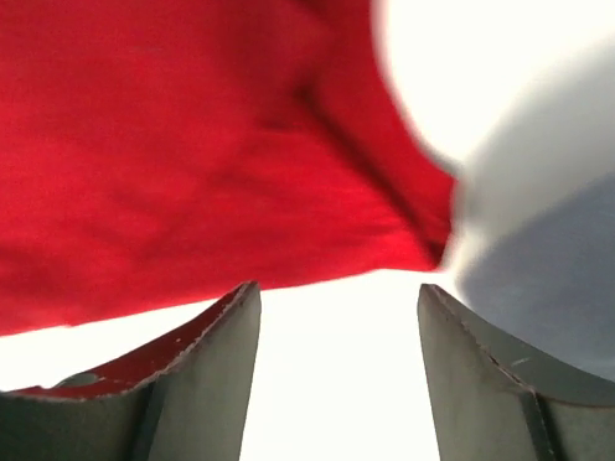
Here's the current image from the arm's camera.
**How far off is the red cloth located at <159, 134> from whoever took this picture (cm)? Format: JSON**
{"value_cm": 21.6}

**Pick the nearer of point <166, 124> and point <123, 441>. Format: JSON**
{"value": "point <123, 441>"}

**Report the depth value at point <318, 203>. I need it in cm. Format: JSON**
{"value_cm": 23.2}

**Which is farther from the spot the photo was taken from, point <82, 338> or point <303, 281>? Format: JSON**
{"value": "point <82, 338>"}

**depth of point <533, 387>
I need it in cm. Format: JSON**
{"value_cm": 7.3}

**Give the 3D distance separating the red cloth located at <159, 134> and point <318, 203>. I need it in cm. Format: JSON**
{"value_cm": 7.7}

